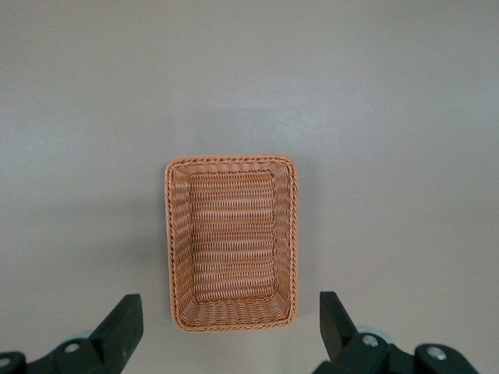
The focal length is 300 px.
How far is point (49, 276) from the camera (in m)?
0.624
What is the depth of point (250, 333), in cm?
65.4
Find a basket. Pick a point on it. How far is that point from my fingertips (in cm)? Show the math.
Where the fingertips would meet: at (231, 298), depth ≈ 16.4 cm
Basket: at (232, 204), depth ≈ 61.5 cm
Ahead = object depth − fingertip depth = 61.5 − 16.4 = 45.1 cm
Right of the fingertips ≈ -2.7 cm
Down from the fingertips ≈ -2.7 cm
Total distance = √(ahead² + right² + down²) = √(45.1² + (-2.7)² + (-2.7)²) = 45.3 cm
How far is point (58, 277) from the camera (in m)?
0.625
